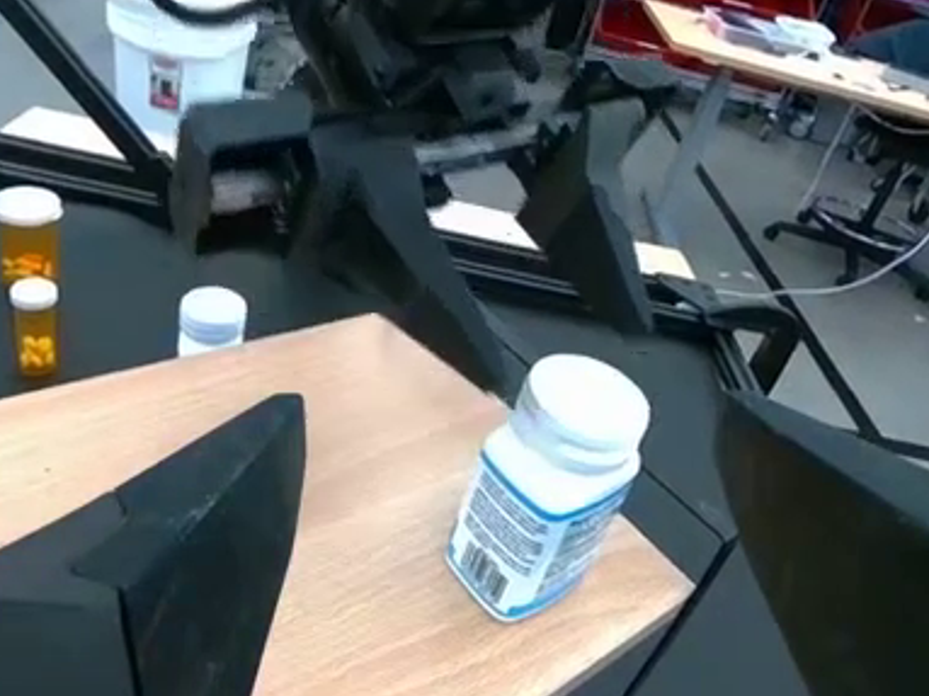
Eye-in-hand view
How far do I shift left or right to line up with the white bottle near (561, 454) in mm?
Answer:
Right: 28 millimeters.
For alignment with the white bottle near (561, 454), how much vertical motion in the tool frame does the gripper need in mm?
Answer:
Down: 74 millimeters.
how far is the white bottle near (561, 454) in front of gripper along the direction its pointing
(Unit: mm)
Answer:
106 millimeters.
